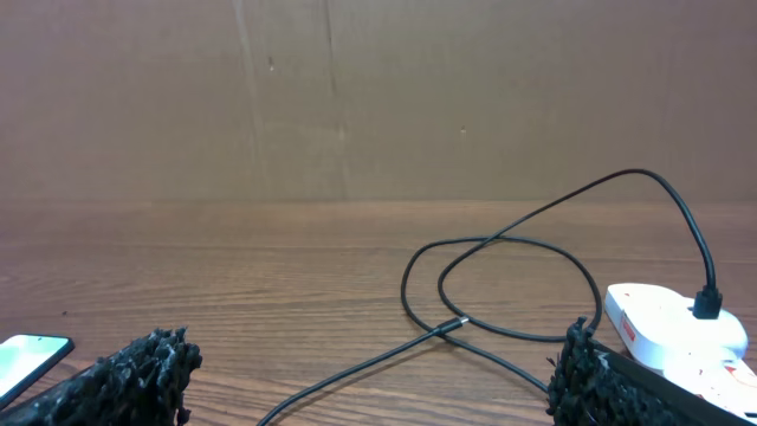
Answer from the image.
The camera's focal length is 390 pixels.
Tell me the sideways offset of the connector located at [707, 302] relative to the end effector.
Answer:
Right 9.0 in
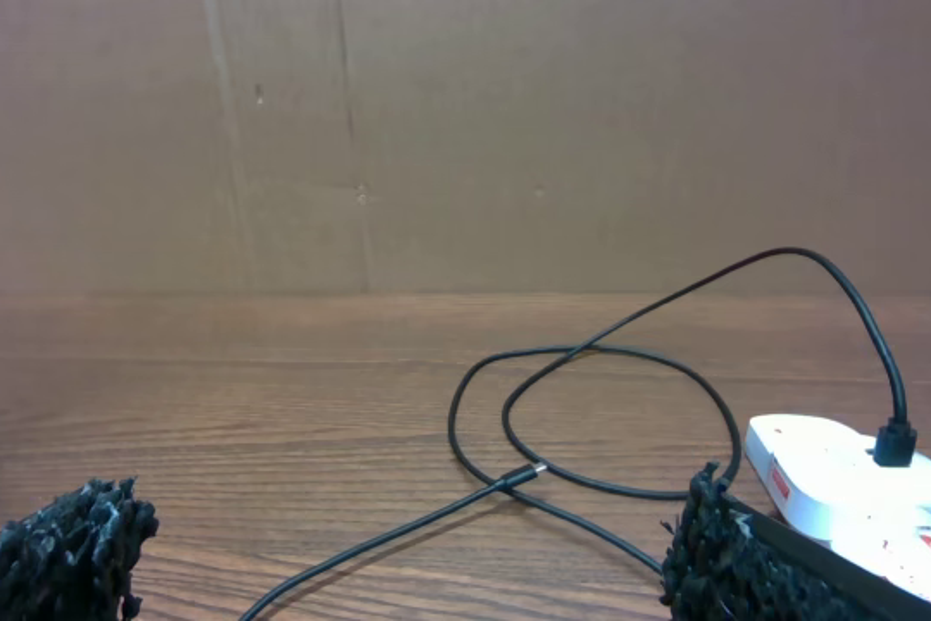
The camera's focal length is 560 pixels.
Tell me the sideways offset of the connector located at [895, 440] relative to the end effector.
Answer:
Right 9.0 in
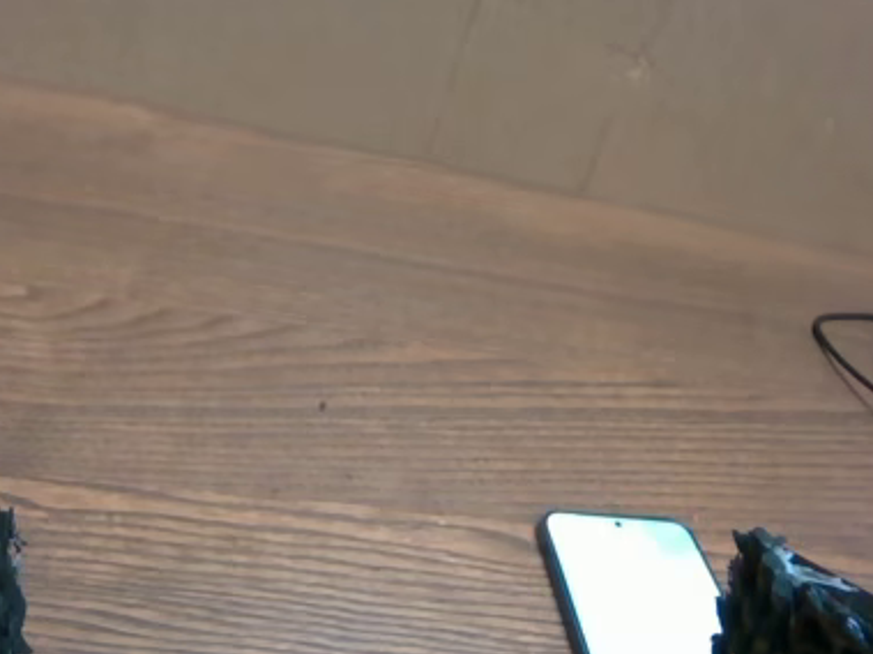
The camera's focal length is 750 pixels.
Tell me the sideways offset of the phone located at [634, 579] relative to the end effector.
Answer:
Right 4.2 in
